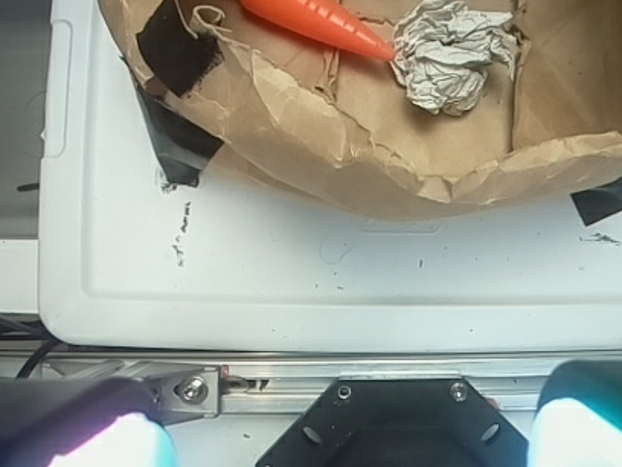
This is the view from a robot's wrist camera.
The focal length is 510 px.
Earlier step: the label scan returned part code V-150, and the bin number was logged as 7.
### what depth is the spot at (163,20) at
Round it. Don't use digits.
Seventeen centimetres

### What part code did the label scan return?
V-150

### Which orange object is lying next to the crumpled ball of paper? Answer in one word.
Carrot

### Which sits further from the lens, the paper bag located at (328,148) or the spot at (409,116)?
The spot at (409,116)

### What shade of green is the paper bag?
It's brown, not green.

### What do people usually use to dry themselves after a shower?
A towel

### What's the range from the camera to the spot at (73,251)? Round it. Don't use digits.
Twenty-nine centimetres

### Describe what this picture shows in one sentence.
An open brown paper bag holding an orange carrot and a crumpled ball of paper sits on a white plastic surface, with parts of a gripper at the bottom edge.

